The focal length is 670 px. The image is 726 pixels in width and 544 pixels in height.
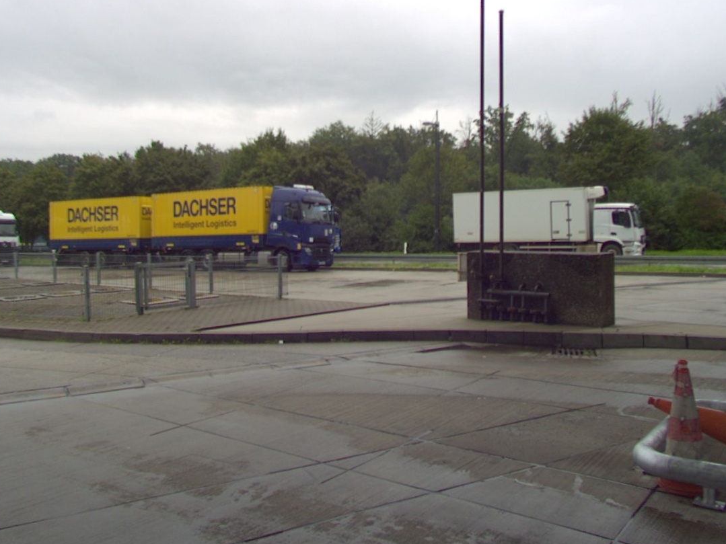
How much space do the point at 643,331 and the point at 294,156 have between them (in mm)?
46839

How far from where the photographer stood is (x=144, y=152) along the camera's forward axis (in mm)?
63646

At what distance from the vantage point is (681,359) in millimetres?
8089

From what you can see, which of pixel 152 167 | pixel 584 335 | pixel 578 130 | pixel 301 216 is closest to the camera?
pixel 584 335

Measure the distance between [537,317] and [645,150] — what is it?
36.9 meters

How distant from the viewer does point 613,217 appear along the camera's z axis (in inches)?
1394

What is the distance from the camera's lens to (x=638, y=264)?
28.5 metres

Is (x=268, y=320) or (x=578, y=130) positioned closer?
(x=268, y=320)

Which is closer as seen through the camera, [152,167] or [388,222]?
[388,222]

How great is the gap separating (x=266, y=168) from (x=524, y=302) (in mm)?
43721

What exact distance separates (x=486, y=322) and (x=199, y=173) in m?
52.2

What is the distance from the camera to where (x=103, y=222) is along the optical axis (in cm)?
3721

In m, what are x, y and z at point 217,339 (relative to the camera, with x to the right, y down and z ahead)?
(-2.09, 0.93, 9.57)

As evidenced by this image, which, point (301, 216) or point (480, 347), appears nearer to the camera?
point (480, 347)

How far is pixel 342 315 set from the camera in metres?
11.9

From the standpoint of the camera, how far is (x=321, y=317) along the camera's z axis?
11724 mm

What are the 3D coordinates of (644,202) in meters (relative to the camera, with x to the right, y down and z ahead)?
(16.98, -4.14, 41.17)

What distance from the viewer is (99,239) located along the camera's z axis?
37.4 m

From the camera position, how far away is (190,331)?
9978 millimetres

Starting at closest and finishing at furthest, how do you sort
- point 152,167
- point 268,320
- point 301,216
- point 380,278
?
point 268,320
point 380,278
point 301,216
point 152,167

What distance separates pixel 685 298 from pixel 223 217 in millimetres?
22065

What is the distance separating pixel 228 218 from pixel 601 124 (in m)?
26.1

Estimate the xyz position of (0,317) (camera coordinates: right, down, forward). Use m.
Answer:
(-6.47, 0.78, 11.77)
